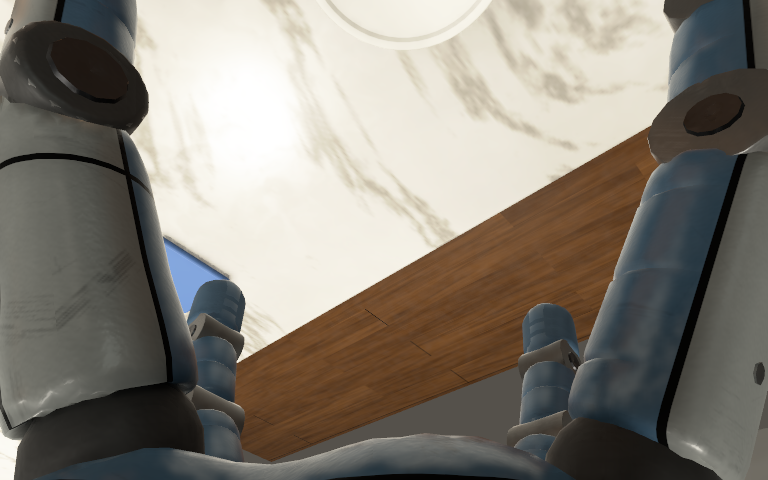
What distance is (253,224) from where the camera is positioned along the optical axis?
19.02 inches

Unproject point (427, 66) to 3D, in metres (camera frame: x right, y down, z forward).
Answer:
(0.031, -0.126, 0.366)

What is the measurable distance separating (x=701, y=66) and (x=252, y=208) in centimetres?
43.6

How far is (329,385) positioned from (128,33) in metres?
2.504

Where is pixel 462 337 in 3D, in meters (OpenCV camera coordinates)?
(0.330, 0.410, 2.124)

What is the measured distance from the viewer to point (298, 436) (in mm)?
2853

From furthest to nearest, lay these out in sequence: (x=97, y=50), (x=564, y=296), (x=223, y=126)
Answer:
(x=564, y=296)
(x=223, y=126)
(x=97, y=50)

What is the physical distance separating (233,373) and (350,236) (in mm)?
355

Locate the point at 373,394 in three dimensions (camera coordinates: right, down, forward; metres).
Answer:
(-0.052, 0.761, 2.488)

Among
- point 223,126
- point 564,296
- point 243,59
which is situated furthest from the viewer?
point 564,296

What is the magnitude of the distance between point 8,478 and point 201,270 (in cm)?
84.1

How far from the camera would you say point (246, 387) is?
2510 mm

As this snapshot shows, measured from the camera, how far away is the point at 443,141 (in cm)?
40.8

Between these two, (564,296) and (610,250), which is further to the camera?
(564,296)

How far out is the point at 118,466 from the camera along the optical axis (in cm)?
3.9

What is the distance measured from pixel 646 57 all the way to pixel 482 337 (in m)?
1.858

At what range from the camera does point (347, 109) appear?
0.393m

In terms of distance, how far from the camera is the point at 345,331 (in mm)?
2141

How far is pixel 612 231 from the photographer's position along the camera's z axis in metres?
1.674

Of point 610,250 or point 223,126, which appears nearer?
point 223,126

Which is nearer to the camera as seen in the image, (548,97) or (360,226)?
(548,97)

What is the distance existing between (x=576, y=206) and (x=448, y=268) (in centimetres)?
49.1

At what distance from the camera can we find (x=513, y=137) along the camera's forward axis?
1.319ft
